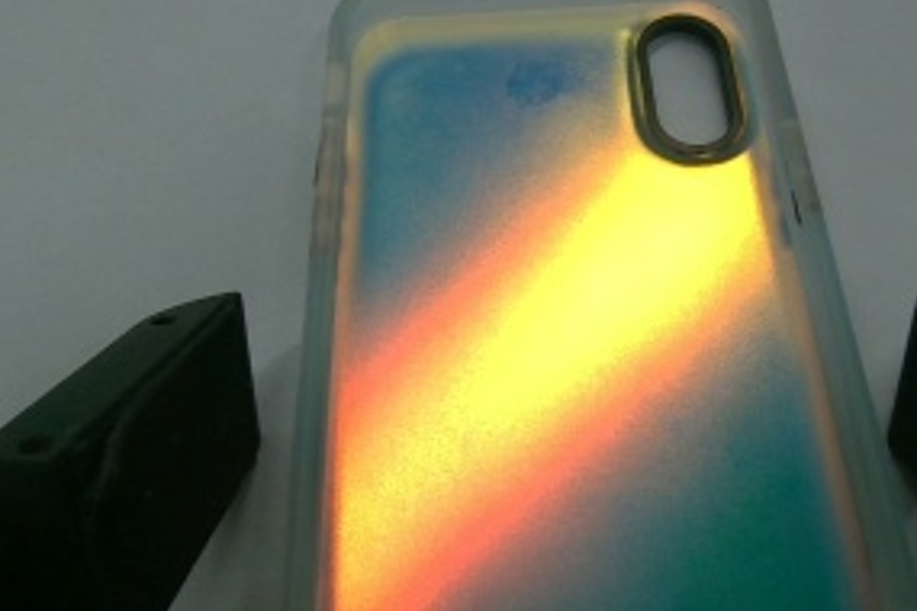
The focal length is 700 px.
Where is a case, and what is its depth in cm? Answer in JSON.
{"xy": [574, 352], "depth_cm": 10.2}
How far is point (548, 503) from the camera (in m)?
0.093
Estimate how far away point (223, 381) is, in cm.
8.0
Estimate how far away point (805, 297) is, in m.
0.105
